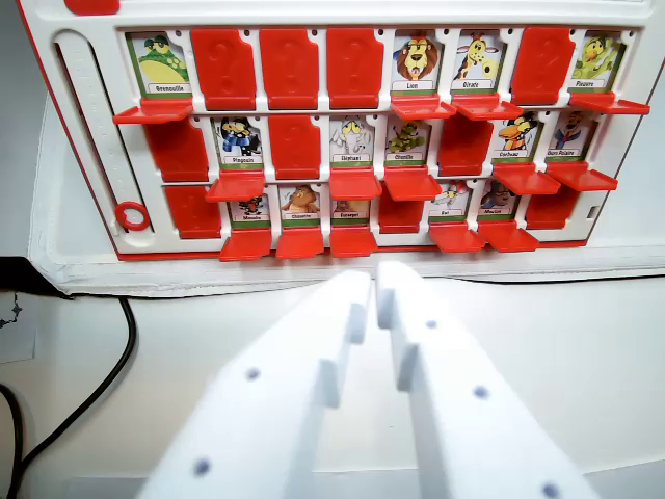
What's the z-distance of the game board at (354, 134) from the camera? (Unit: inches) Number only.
8.1

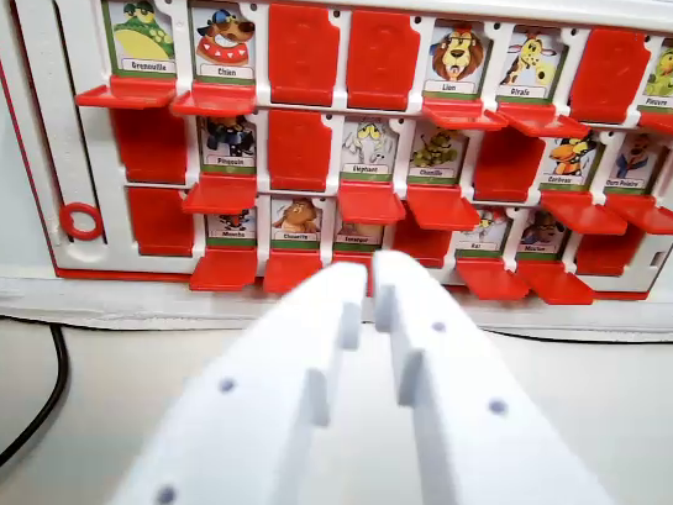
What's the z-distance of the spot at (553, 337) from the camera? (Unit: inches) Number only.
9.9

